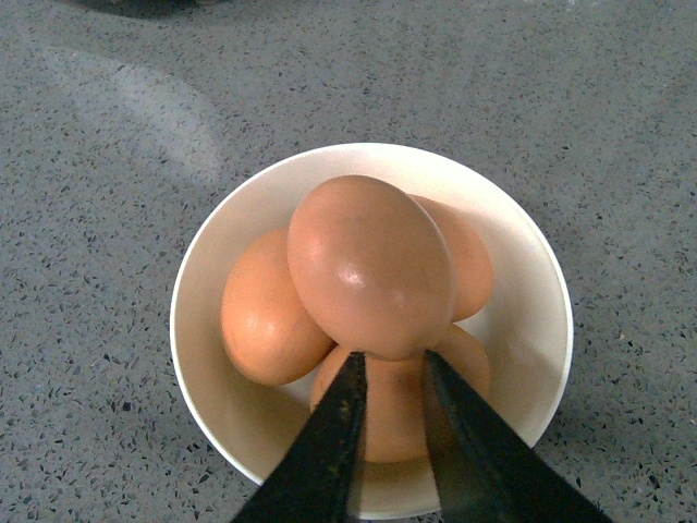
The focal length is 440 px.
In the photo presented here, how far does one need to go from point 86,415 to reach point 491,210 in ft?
0.529

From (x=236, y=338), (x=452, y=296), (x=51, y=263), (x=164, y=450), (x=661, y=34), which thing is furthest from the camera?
(x=661, y=34)

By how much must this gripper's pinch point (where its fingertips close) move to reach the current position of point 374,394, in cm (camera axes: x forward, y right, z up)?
(1.2, -0.2, -1.1)

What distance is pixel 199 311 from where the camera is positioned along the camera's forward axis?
13.5cm

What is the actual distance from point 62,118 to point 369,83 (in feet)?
0.554

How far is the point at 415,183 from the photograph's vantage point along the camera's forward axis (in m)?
0.154

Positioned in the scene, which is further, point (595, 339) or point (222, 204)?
point (595, 339)

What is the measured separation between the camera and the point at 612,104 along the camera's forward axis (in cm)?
23.4

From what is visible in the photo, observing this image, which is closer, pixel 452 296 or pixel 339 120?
pixel 452 296

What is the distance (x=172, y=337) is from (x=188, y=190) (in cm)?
10.5

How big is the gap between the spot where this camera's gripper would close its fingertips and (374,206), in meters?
0.038

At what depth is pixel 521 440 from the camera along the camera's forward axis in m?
0.070

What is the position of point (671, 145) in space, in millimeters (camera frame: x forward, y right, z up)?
(219, 164, 62)

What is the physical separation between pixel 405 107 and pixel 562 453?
0.178 meters

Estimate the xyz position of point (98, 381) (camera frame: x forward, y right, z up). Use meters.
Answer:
(0.162, -0.095, -0.043)

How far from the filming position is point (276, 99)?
0.779 ft

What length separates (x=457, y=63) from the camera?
0.252 meters

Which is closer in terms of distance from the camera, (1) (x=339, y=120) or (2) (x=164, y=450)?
(2) (x=164, y=450)

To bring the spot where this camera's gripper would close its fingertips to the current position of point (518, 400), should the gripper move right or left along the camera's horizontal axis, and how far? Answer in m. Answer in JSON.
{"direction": "right", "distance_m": 0.040}

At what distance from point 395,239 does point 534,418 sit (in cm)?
6.1

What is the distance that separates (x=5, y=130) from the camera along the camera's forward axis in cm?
22.9

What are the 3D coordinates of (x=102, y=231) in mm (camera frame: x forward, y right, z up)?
(196, -112, 16)

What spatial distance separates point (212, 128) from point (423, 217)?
6.27 inches

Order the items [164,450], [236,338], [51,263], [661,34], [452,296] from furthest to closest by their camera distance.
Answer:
[661,34], [51,263], [164,450], [236,338], [452,296]

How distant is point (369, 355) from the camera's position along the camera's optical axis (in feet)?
0.350

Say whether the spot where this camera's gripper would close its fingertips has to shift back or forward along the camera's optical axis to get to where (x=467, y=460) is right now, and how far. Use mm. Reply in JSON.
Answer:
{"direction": "back", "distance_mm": 33}

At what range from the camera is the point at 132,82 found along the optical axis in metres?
0.247
